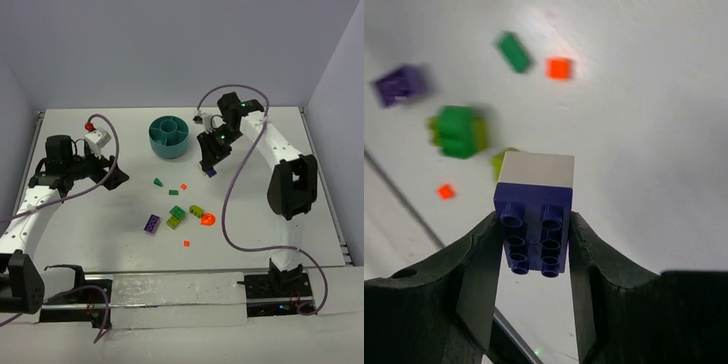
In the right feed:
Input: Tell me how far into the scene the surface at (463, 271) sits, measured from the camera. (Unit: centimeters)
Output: Depth: 7.8 cm.
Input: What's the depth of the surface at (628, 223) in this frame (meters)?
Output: About 0.276 m from the camera.
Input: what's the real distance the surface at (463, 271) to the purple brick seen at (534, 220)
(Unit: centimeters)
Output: They're about 5.1 cm apart.
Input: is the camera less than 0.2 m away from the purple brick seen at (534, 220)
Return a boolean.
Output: True
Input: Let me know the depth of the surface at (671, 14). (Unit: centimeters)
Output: Approximately 19.4 cm.
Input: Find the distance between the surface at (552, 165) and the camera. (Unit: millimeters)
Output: It's roughly 130 mm from the lens.
